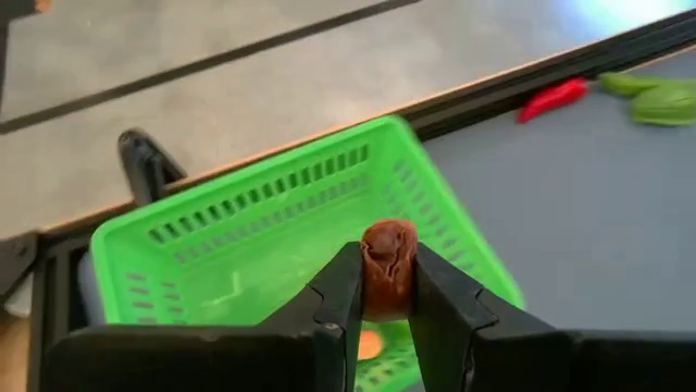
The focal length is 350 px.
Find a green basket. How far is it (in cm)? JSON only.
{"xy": [211, 255], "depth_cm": 19.8}
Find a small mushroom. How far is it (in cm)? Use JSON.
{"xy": [389, 239], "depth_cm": 9.5}
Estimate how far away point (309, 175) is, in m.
0.187
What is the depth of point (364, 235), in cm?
9.9
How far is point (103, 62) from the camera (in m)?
1.497
